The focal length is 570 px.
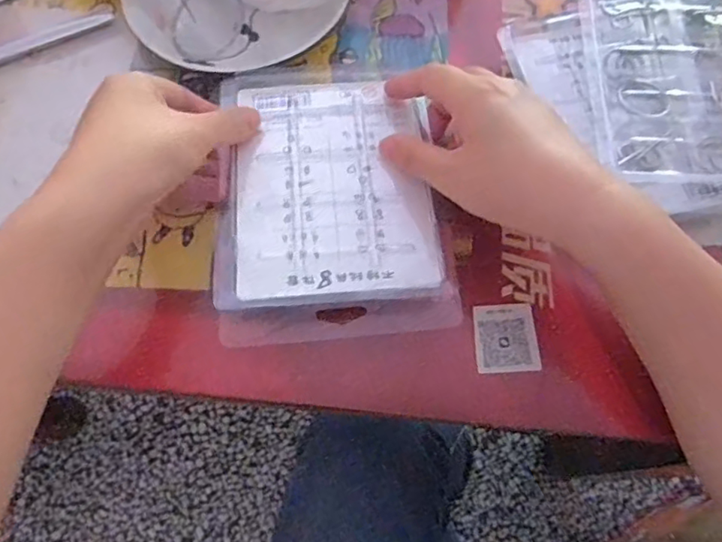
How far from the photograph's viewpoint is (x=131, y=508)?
0.960 meters

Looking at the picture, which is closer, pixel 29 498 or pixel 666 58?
pixel 666 58

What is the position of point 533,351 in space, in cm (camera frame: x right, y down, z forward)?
(9.7, 4.5, 31.8)

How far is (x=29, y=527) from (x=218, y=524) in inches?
12.20

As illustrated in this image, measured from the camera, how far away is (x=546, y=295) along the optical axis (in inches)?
13.10

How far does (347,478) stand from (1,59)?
827 mm

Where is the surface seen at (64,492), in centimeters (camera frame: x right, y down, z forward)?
(-50.8, 38.0, 96.8)

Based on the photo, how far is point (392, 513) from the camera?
3.250 feet

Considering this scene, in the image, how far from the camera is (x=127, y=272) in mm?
337

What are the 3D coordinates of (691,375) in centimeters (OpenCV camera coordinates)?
(15.6, 4.9, 26.7)

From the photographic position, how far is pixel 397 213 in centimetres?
32.6

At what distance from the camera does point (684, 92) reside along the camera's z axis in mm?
347

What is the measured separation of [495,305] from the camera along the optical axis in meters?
0.331

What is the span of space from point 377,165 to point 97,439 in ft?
2.934

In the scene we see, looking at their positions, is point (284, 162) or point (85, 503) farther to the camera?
point (85, 503)

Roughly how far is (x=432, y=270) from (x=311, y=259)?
0.221 ft

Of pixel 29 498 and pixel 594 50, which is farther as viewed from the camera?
pixel 29 498

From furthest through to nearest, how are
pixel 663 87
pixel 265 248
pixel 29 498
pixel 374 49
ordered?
pixel 29 498 → pixel 374 49 → pixel 663 87 → pixel 265 248

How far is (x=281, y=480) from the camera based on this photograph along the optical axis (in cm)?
99.0

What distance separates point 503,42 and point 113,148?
257 millimetres

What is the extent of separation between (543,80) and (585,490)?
0.823 m

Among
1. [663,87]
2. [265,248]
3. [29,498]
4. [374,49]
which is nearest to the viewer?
[265,248]

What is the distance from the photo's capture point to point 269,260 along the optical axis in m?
0.311
